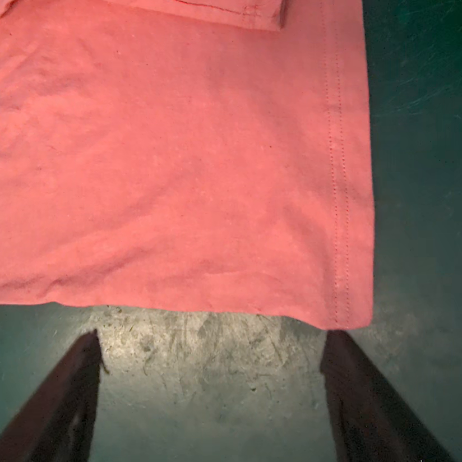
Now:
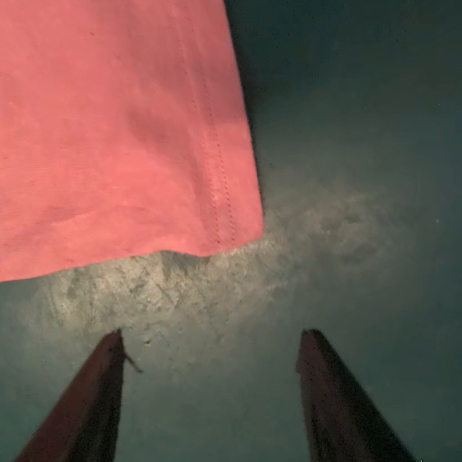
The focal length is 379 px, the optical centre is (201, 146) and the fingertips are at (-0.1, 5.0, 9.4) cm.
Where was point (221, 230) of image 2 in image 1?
[339, 311]
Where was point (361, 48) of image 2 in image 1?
out of view
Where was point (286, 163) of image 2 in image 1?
[397, 272]
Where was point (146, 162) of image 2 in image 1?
[289, 245]
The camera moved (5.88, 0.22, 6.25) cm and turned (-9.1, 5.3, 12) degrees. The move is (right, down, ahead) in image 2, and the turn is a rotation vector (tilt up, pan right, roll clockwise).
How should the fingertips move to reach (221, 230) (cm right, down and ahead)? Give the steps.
Same point in image 1: (339, 311)
Lens distortion: small
With the camera's turn undone = (339, 311) rotated by (9.1, -5.3, -12) degrees = (318, 214)
Disparity in x = 318 - 221 = 97 px
Pixels from centre = 318 - 201 = 117 px
Depth = (focal length * move right - pixels from centre * move ahead) / disparity = (379 * 5.88 - 117 * 6.25) / 97 = (2228.52 - 731.25) / 97 = 1497.27 / 97 = 15.4 cm
Right of the camera: about 0.8 cm
Down from the camera: about 3.2 cm
Offset = (right, down, depth) - fingertips = (0.8, 3.2, 15.4) - (-0.1, 5.0, 9.4) = (0.9, -1.8, 6.0) cm
Between the fingers? no
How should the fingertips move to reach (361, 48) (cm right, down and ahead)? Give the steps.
Same point in image 1: out of view, so can't triangulate
Estimated depth: about 14.6 cm
Right of the camera: about 6.2 cm
Down from the camera: about -3.6 cm
Offset = (right, down, depth) - fingertips = (6.2, -3.6, 14.6) - (-0.1, 5.0, 9.4) = (6.3, -8.6, 5.2) cm
Between the fingers? no
